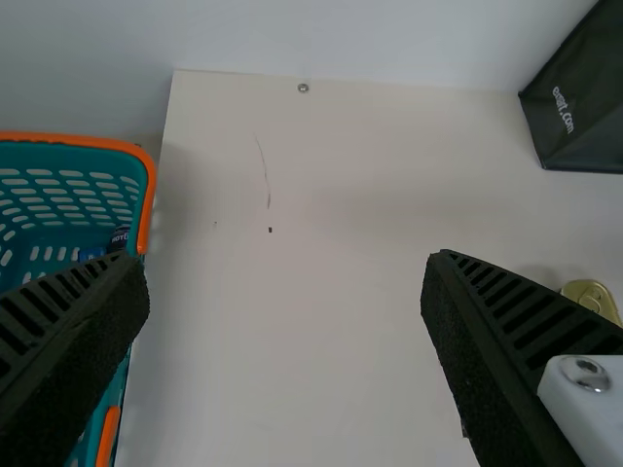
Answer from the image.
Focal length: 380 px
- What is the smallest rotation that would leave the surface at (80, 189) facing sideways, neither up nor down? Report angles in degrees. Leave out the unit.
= 7
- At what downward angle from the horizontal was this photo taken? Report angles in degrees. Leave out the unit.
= 66
